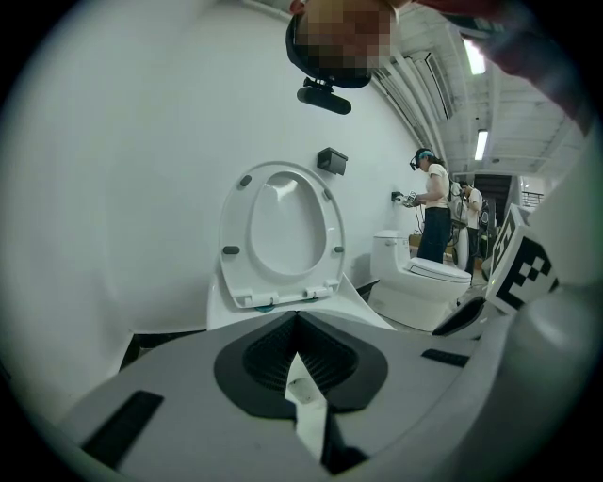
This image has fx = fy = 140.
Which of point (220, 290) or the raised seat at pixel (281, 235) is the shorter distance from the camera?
point (220, 290)
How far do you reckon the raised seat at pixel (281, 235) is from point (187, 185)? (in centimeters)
46.7 centimeters
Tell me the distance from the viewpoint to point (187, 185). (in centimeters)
47.0 centimeters
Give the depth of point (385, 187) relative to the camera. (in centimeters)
133.2 centimeters
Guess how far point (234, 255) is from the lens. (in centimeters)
31.2 centimeters
